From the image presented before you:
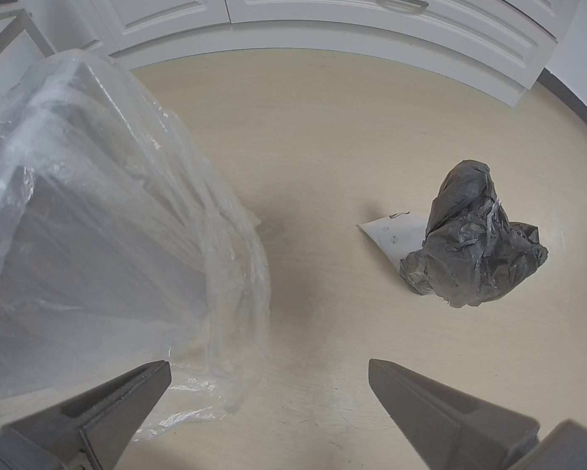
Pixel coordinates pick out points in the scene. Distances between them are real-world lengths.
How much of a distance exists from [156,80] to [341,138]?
55.0 centimetres

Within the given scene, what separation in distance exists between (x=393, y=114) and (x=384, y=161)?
0.13 metres

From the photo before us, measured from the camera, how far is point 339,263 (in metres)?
0.26

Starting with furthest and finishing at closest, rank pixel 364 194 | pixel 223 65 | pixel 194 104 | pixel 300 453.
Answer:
pixel 223 65 → pixel 194 104 → pixel 364 194 → pixel 300 453

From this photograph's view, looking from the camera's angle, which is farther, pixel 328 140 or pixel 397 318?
pixel 328 140

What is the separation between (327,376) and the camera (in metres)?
0.21

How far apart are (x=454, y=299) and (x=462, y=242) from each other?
54 mm

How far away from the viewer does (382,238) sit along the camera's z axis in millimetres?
257

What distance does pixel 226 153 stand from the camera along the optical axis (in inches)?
13.35

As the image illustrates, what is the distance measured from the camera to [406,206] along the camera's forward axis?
0.29m

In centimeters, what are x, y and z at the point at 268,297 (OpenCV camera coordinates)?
(-2.8, 7.2, 24.5)

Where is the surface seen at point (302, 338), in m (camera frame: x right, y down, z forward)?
(0.012, 0.115, 0.228)

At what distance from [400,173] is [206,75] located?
0.50m

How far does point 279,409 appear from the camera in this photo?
195mm

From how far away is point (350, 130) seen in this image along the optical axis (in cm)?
35.0

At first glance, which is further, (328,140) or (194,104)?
(194,104)

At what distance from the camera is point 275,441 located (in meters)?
0.18

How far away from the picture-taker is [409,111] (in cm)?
37.5

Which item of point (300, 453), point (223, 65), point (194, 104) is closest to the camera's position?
point (300, 453)

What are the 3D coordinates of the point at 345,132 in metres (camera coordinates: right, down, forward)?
(0.089, -0.172, 0.349)

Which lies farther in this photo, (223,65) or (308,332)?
(223,65)

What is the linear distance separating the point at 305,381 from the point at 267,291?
11.1 cm
